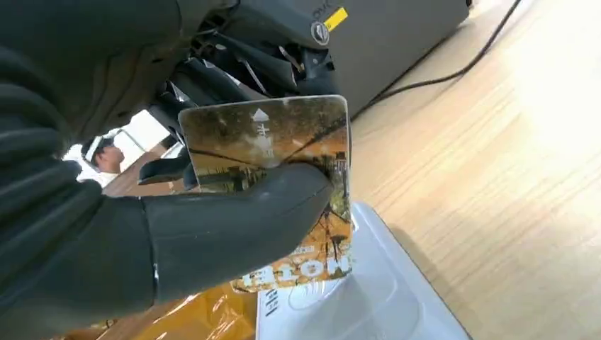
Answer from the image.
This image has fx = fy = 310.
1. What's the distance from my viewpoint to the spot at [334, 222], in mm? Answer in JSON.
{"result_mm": 130}
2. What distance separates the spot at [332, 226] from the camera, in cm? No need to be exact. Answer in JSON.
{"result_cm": 13}
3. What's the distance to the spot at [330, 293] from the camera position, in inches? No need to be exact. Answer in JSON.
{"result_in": 6}
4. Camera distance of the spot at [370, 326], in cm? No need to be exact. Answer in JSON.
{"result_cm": 11}
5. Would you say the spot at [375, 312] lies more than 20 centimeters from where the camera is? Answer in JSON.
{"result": false}
